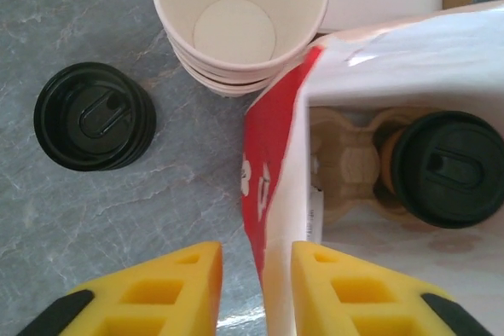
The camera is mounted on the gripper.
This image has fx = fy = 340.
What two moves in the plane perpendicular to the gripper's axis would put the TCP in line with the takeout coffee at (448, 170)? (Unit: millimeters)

It's 136 millimeters to the right and 55 millimeters down.

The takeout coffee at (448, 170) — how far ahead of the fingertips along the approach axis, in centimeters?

13 centimeters or so.

